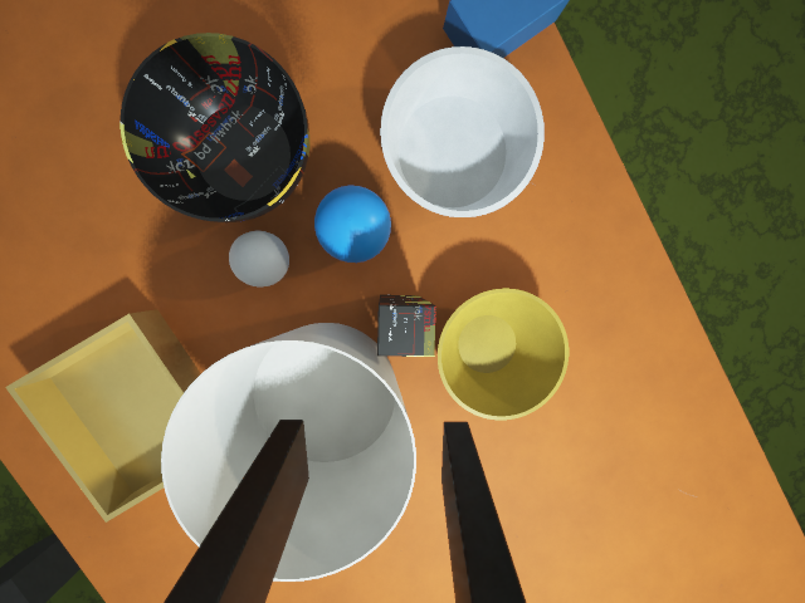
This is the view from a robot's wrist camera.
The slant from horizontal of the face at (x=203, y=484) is 87°.
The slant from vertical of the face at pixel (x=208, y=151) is 90°.
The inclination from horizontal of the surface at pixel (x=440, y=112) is 0°.
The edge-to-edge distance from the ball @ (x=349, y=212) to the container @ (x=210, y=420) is 5.0 centimeters.
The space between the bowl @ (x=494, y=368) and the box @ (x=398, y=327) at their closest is 1.2 centimeters.
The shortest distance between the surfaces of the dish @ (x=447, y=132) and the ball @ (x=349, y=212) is 1.6 centimeters.
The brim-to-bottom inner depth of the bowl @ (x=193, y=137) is 4.6 centimeters.
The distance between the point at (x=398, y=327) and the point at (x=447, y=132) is 18.0 centimeters.
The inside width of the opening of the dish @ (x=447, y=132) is 10.8 centimeters.
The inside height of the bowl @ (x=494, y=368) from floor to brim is 4.1 centimeters.
